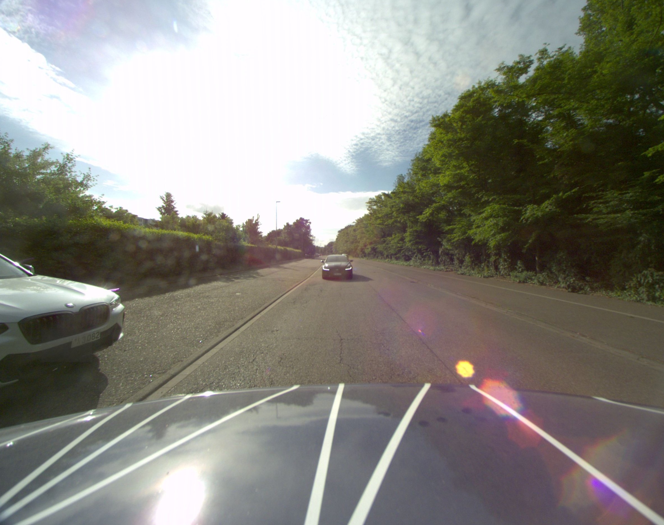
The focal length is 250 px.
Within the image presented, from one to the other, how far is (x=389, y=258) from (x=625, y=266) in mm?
33062

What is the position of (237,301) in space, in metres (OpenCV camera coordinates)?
(-3.16, 1.29, 8.74)

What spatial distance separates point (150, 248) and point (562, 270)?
17.8 m

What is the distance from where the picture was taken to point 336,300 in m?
8.86

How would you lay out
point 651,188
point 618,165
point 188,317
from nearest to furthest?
point 188,317 → point 651,188 → point 618,165

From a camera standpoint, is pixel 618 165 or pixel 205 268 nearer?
pixel 618 165

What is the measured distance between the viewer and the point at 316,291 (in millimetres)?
11067

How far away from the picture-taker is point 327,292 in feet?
35.1

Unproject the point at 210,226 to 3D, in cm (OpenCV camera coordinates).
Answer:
(-1007, -300, 2157)

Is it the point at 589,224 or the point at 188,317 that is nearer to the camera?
the point at 188,317

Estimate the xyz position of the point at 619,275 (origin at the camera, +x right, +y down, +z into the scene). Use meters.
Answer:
(10.08, 0.44, 8.53)

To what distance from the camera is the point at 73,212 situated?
9921mm

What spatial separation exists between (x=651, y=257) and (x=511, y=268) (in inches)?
245

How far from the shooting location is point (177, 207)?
57677 millimetres

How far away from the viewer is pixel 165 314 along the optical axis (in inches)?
266

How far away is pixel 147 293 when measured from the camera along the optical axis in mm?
9684

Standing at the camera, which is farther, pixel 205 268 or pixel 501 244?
pixel 205 268

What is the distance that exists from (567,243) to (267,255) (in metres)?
29.1

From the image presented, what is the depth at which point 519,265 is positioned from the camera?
13.9 metres

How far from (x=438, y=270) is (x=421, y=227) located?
406 inches

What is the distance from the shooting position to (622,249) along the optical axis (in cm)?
904

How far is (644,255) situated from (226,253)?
2298 cm

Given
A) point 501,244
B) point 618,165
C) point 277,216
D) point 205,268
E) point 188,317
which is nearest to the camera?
point 188,317
